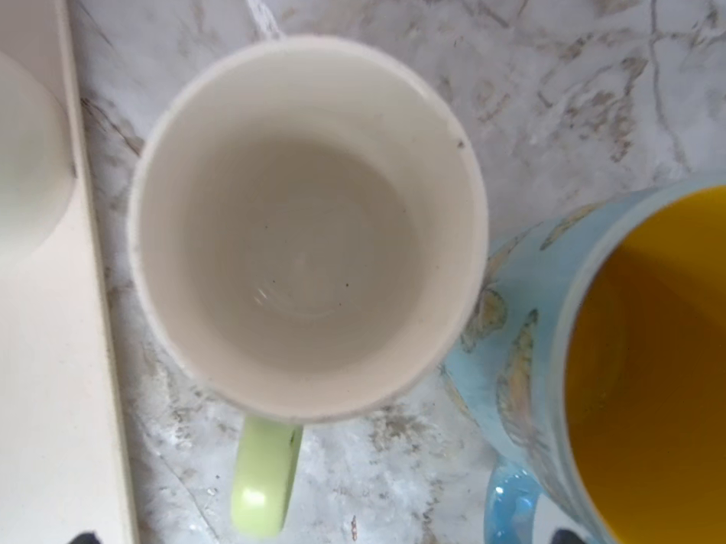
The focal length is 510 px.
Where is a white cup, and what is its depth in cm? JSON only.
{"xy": [293, 275], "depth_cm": 21.8}
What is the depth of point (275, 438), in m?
0.13
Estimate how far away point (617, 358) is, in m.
0.20
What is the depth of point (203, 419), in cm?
21.7
